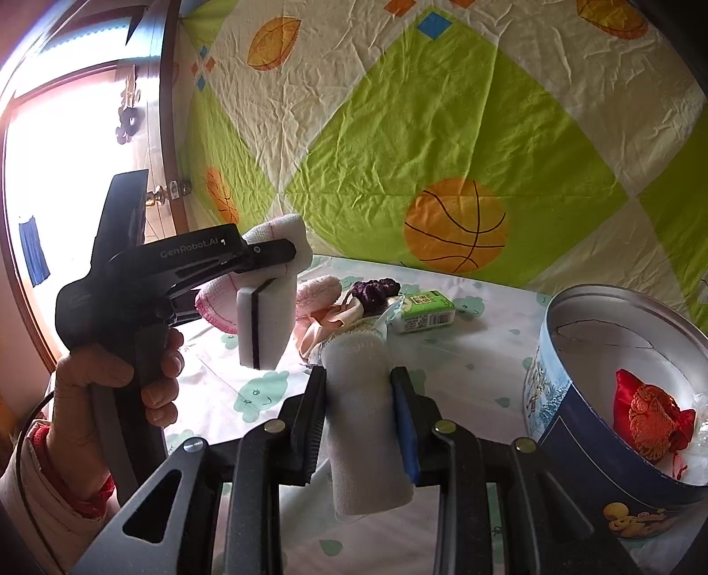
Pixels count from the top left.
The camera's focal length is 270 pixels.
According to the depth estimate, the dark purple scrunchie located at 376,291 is 12.5 inches from the camera.
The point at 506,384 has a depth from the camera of 8.3 inches.
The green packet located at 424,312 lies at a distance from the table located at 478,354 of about 2.9 inches.
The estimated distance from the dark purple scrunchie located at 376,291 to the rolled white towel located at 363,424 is 9.1 inches.
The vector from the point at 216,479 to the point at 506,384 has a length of 9.1 inches.
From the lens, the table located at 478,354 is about 9.9 inches away.
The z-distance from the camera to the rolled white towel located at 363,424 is 3.8 inches.
